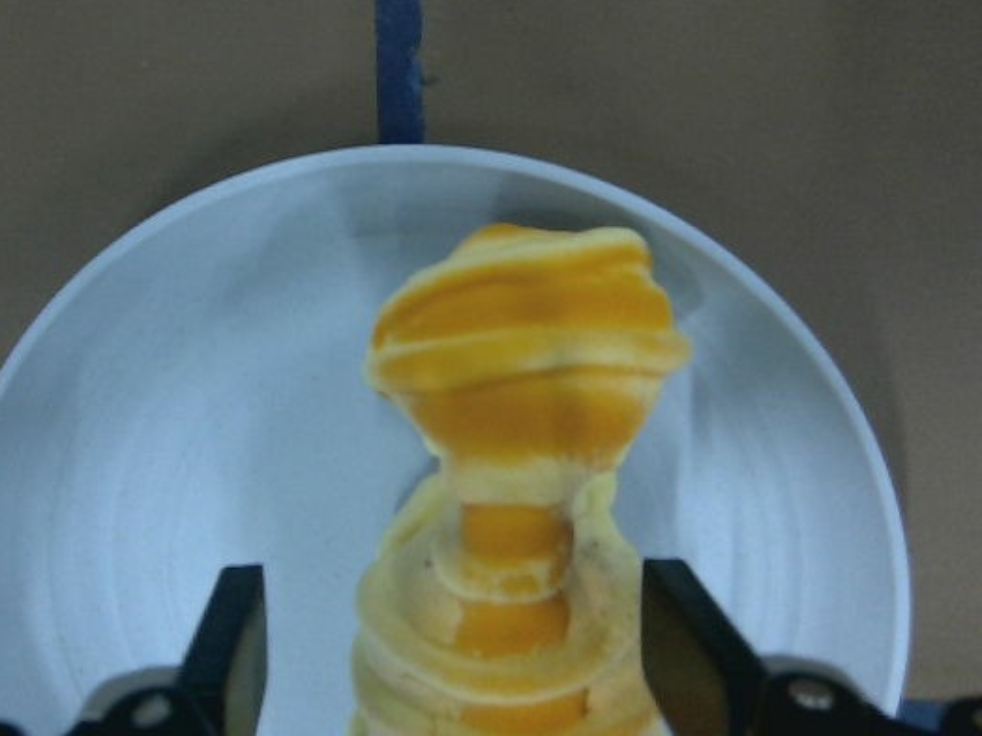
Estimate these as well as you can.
Measure how far the bread at (523, 401) is from the gripper's fingertips. Use m. Roughly is fine. Just the number.
0.04
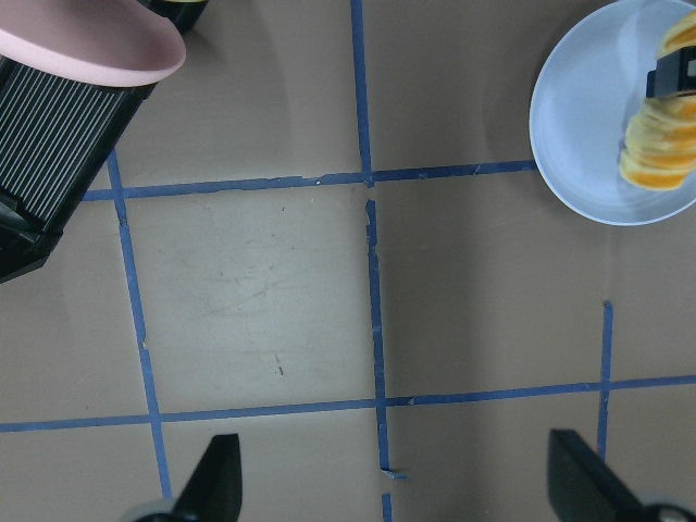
Measure how far the black rack at (54, 129) is from the gripper's fingertips. Use m. Roughly is fine. Just the number.
0.44
